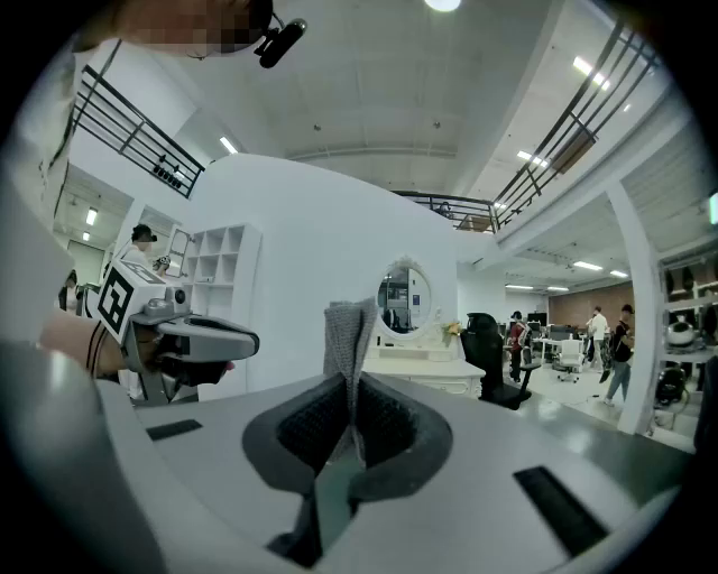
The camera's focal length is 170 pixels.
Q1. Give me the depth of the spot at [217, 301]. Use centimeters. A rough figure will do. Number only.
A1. 156

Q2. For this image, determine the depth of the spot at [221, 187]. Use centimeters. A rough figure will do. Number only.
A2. 201

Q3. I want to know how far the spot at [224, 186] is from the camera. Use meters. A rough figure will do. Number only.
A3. 2.01

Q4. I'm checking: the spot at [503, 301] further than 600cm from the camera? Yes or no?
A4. No

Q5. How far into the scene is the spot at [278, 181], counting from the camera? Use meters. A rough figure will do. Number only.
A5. 1.87

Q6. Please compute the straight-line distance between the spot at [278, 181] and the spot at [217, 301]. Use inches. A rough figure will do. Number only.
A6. 65

